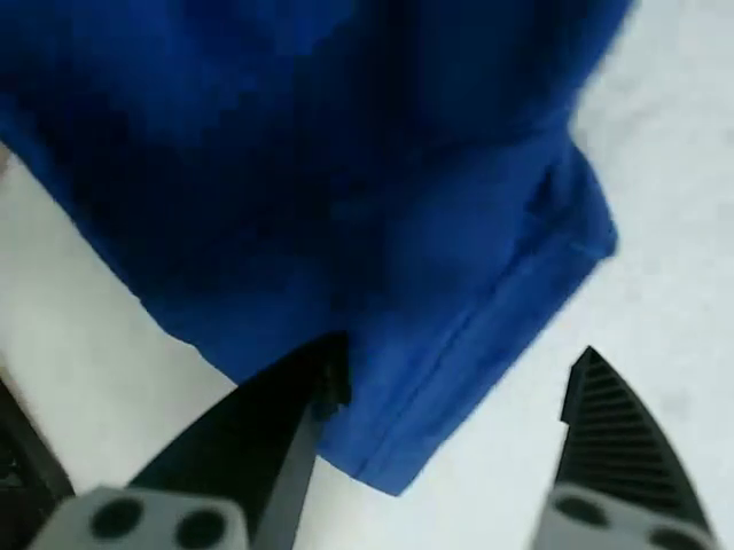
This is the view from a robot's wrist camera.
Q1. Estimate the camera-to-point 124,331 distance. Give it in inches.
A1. Approx. 5.8 inches

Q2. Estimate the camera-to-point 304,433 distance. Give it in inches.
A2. Approx. 4.1 inches

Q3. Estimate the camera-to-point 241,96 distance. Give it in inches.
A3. Approx. 5.1 inches

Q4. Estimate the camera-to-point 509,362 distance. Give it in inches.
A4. Approx. 5.8 inches

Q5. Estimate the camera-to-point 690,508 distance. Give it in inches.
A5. Approx. 3.0 inches

